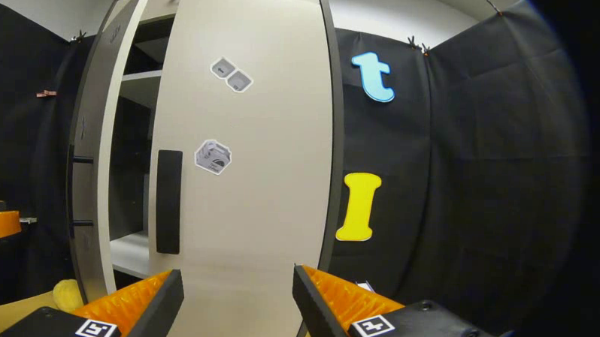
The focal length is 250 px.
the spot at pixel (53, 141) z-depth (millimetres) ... 530
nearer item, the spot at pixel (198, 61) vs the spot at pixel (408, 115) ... spot at pixel (198, 61)
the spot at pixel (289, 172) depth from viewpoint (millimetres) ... 339
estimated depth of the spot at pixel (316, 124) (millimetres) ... 346
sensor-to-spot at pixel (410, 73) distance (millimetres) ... 1059
